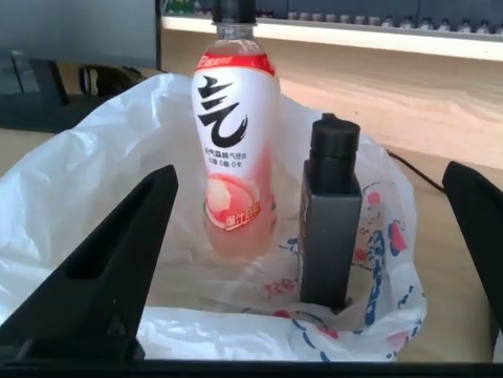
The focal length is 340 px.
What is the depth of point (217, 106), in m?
0.245
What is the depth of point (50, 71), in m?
0.622
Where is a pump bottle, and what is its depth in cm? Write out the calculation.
Pixel: (328, 219)
Opposite edges: (323, 305), (337, 117)
Apparent span = √((337 − 323)² + (305 − 117)²) = 189 px
Real span ≈ 14.3 cm
Depth = focal length × real span ÷ apparent span = 340 × 14.3 ÷ 189 = 25.7 cm
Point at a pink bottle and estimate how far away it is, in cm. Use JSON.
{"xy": [234, 147], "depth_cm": 26.0}
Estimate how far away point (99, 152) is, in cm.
20.3
